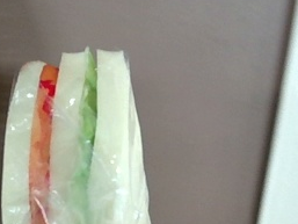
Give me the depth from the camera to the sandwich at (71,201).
The sandwich at (71,201) sits 15.4cm from the camera.
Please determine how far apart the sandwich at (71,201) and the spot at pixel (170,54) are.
Taking depth into account, the sandwich at (71,201) and the spot at pixel (170,54) are 24.5cm apart.
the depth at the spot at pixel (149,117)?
From the viewpoint of this photo, the spot at pixel (149,117) is 39.0cm away.
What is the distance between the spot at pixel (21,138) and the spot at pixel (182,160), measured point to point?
The spot at pixel (182,160) lies at a distance from the spot at pixel (21,138) of about 24.3cm.
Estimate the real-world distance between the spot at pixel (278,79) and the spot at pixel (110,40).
The spot at pixel (278,79) and the spot at pixel (110,40) sit about 14.4cm from each other.
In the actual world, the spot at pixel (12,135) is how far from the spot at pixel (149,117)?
The actual distance between the spot at pixel (12,135) and the spot at pixel (149,117) is close to 22.6cm.
